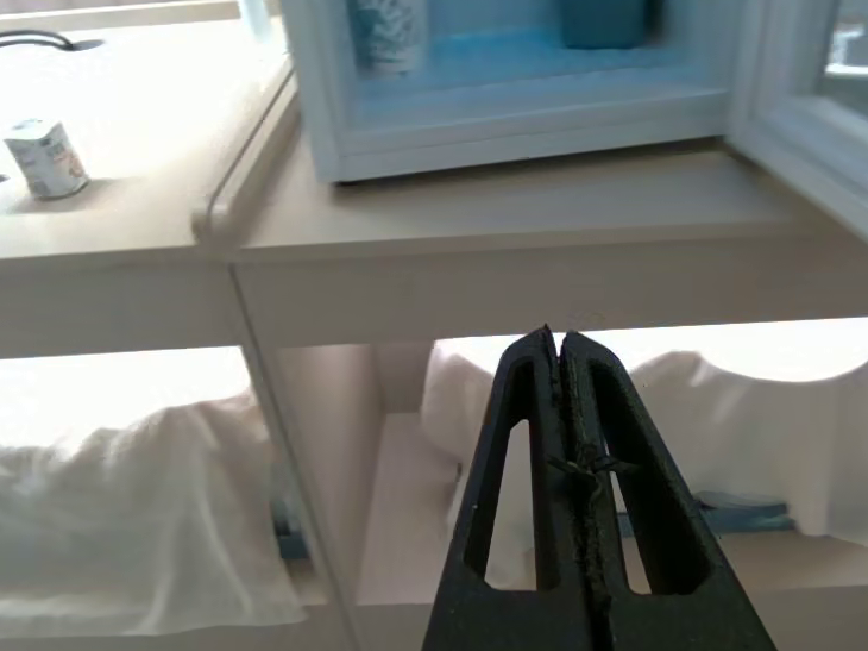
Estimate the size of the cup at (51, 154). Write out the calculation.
Actual span ~ 4.8 cm
Edges: (21, 171), (72, 144)
Span in the image = sqrt((72 - 21)**2 + (171 - 144)**2) = 58 px
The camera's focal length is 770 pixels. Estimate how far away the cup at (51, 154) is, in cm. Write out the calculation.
Depth = focal length * actual span / span in the image = 770 * 4.8 / 58 = 63.7 cm
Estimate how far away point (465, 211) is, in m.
0.613
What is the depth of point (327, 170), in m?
0.631
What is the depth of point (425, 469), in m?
1.073
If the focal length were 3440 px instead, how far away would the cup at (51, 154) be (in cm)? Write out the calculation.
Depth = focal length * actual span / span in the image = 3440 * 4.8 / 58 = 284.7 cm
